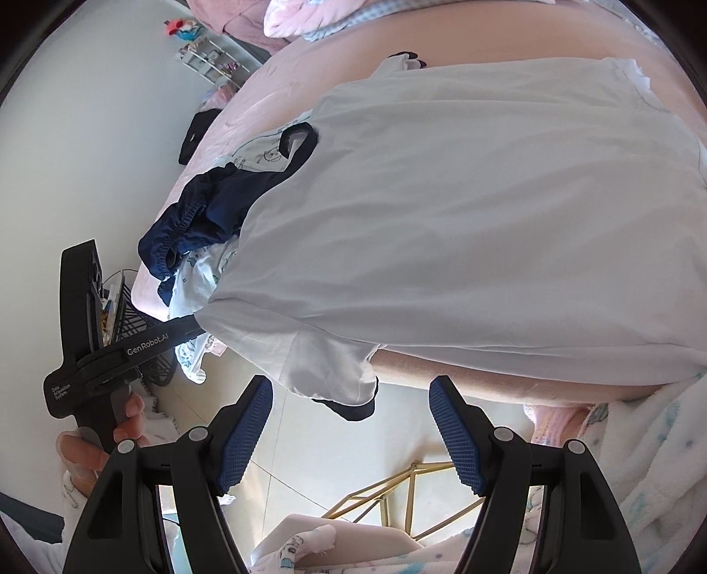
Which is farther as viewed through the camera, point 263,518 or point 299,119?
point 263,518

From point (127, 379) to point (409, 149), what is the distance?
0.989ft

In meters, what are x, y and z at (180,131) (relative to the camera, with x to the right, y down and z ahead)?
(-1.382, -1.400, 1.515)

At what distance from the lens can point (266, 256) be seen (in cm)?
21.2

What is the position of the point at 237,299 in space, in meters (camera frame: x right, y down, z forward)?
(-0.093, -0.006, 0.206)

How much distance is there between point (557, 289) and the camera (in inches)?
4.56

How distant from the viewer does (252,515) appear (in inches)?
28.59

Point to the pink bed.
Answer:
(464, 44)

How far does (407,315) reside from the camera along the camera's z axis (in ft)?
0.496

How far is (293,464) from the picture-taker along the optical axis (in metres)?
0.708

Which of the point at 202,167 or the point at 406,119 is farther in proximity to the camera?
the point at 202,167

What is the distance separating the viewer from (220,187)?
0.300 meters

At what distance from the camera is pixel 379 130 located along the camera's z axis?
0.228m

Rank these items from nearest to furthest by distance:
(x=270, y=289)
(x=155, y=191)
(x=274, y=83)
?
(x=270, y=289) < (x=274, y=83) < (x=155, y=191)

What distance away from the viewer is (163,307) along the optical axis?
46.0cm

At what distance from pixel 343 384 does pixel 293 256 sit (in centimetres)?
10.1

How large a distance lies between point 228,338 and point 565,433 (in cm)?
39.0

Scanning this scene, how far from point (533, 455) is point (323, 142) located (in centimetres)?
29.4
